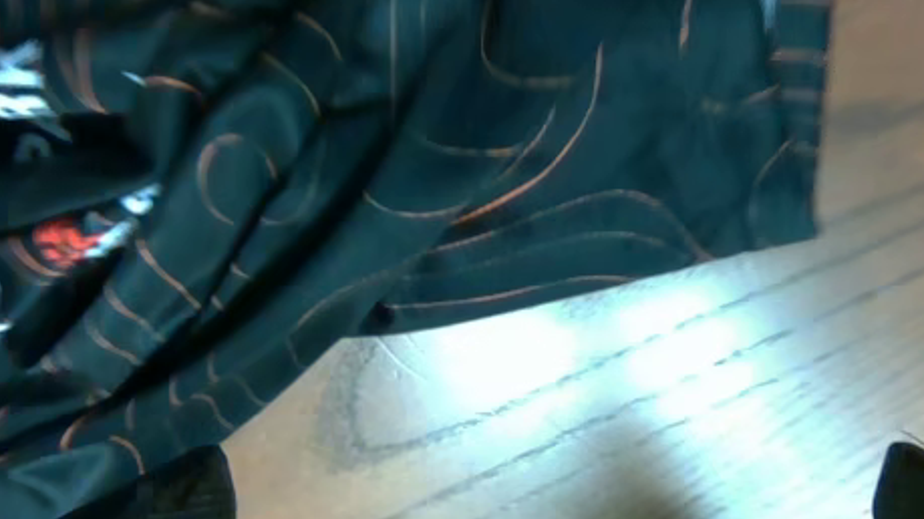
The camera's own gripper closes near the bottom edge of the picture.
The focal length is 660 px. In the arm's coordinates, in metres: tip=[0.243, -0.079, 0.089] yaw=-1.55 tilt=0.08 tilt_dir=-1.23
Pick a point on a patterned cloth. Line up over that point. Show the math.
Patterned cloth: at (302, 123)
Going straight down, the gripper lands at: (525, 253)
Gap right in the picture: about -0.051 m
Gap up in the picture: about 0.038 m
Picture right, in the arm's axes = (cos(yaw), sin(yaw)) = (cos(-1.55), sin(-1.55)) = (0.021, -1.000)
Picture up, in the arm's axes = (-sin(yaw), cos(yaw)) = (1.000, 0.021)
Move = gap right * picture right + gap up * picture up = -0.051 * (0.021, -1.000) + 0.038 * (1.000, 0.021) = (0.037, 0.052) m
Goal = tip + move = (0.243, -0.079) + (0.037, 0.052) = (0.280, -0.027) m
Length of the move = sqrt(0.037^2 + 0.052^2) = 0.064 m
Lined up before the move (within 0.02 m)? 0.064 >= 0.02, so no
